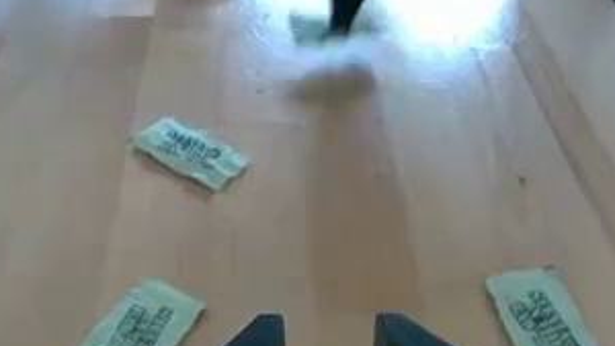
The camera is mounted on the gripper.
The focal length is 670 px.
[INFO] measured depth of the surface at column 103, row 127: 14.9 in
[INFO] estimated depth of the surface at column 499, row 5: 20.2 in
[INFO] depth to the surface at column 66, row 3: 18.8 in
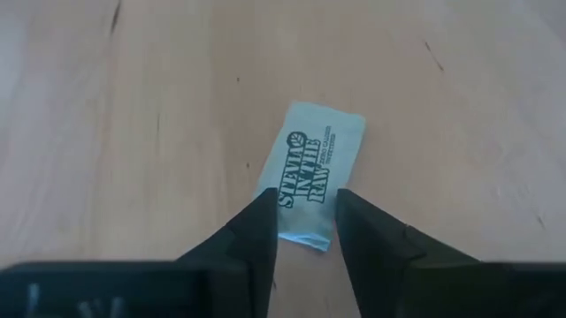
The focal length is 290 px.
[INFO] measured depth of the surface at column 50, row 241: 4.1 in
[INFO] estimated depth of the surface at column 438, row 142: 5.0 in
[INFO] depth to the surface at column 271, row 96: 5.4 in
